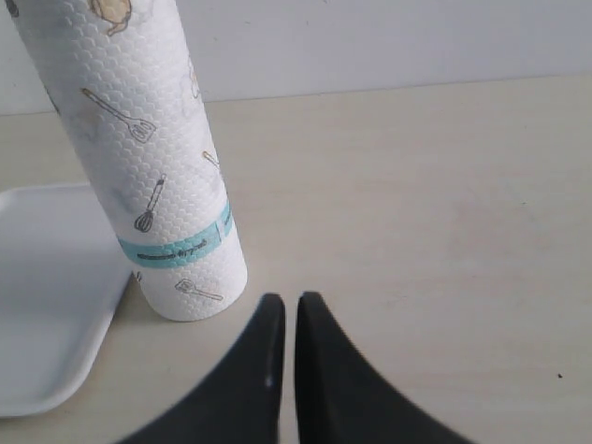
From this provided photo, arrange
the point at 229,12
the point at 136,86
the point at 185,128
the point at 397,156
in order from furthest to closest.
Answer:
the point at 229,12
the point at 397,156
the point at 185,128
the point at 136,86

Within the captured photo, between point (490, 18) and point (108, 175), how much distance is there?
0.54 metres

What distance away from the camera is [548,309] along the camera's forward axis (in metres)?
0.33

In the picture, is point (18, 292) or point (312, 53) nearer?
point (18, 292)

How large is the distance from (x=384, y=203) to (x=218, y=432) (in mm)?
392

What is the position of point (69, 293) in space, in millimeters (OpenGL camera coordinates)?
(-184, -58, -381)

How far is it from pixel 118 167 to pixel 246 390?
8.46 inches

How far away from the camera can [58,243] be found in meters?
0.44

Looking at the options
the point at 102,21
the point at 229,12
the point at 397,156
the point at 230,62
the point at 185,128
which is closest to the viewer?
the point at 102,21

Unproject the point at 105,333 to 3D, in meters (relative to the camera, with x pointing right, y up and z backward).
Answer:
(-0.139, -0.081, -0.343)

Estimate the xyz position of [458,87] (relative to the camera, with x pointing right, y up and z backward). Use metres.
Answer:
(0.225, 0.186, -0.634)

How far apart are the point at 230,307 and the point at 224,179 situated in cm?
18.7

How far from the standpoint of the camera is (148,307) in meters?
0.36

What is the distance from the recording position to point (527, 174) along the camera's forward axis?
1.491 ft

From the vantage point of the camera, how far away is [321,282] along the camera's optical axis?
0.37m

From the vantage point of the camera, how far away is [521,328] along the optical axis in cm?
31.5

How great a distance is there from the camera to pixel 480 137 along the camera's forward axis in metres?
0.52

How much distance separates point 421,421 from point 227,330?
0.28 m

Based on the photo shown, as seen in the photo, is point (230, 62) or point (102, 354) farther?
point (230, 62)

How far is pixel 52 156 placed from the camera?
58.4 cm

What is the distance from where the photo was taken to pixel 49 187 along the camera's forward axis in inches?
20.02

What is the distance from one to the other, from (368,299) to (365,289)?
0.033 ft
